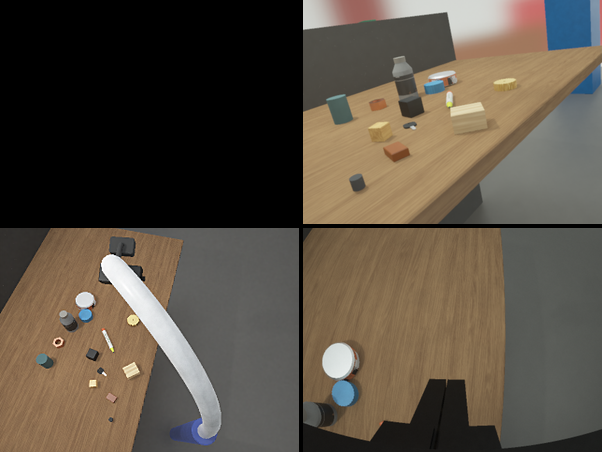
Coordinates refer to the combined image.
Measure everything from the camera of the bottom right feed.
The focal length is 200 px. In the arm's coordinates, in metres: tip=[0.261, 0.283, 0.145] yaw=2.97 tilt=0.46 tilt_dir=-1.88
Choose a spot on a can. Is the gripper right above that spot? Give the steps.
Can: pixel (341, 362)
Spot straight below the gripper: (445, 397)
Offset right in the picture ≈ -0.222 m
Offset up in the picture ≈ 0.053 m
Picture right, in the arm's axes = (cos(yaw), sin(yaw)) = (cos(2.97), sin(2.97)) = (-0.985, 0.171)
Picture up, in the arm's axes = (-sin(yaw), cos(yaw)) = (-0.171, -0.985)
Move = offset right × picture right + offset up × picture up = -0.222 × (-0.985, 0.171) + 0.053 × (-0.171, -0.985) = (0.210, -0.090) m
New position = tip + move = (0.261, 0.283) + (0.210, -0.090) = (0.471, 0.193) m
Length of the move = √(0.210² + (-0.090)²) = 0.228 m
Lined up (within 0.02 m)? 0.228 ≥ 0.02, so no
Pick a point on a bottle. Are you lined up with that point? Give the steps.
Bottle: pixel (315, 413)
Spot straight below the gripper: (445, 397)
Offset right in the picture ≈ -0.239 m
Offset up in the picture ≈ -0.062 m
Picture right, in the arm's axes = (cos(yaw), sin(yaw)) = (cos(2.97), sin(2.97)) = (-0.985, 0.171)
Picture up, in the arm's axes = (-sin(yaw), cos(yaw)) = (-0.171, -0.985)
Move = offset right × picture right + offset up × picture up = -0.239 × (-0.985, 0.171) + (-0.062) × (-0.171, -0.985) = (0.246, 0.020) m
New position = tip + move = (0.261, 0.283) + (0.246, 0.020) = (0.507, 0.303) m
Length of the move = √(0.246² + 0.020²) = 0.247 m
Lined up (within 0.02 m)? 0.247 ≥ 0.02, so no
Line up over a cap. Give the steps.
Cap: pixel (345, 393)
Spot straight below the gripper: (445, 397)
Offset right in the picture ≈ -0.208 m
Offset up in the picture ≈ -0.011 m, ignoring height (the point only appears above the landing spot because of the viewpoint)
Picture right, in the arm's axes = (cos(yaw), sin(yaw)) = (cos(2.97), sin(2.97)) = (-0.985, 0.171)
Picture up, in the arm's axes = (-sin(yaw), cos(yaw)) = (-0.171, -0.985)
Move = offset right × picture right + offset up × picture up = -0.208 × (-0.985, 0.171) + (-0.011) × (-0.171, -0.985) = (0.207, -0.025) m
New position = tip + move = (0.261, 0.283) + (0.207, -0.025) = (0.468, 0.258) m
Length of the move = √(0.207² + (-0.025)²) = 0.209 m
Lined up to begin with (within 0.02 m)? 0.209 ≥ 0.02, so no
